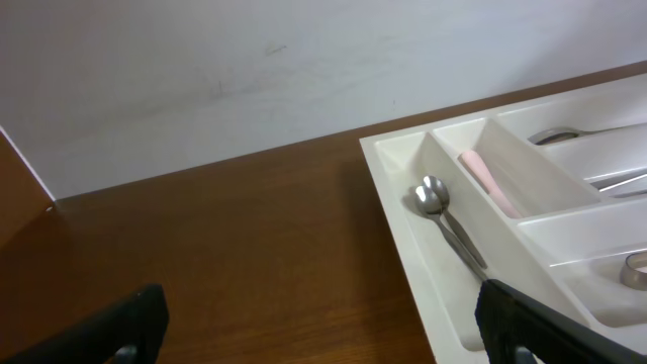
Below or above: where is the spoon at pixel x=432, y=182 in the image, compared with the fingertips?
Above.
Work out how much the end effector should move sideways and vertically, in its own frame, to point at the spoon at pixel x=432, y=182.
12.3 centimeters right, 9.3 centimeters down.
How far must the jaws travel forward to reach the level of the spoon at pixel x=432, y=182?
Around 26.9 centimeters.
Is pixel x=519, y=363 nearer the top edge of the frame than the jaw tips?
No.
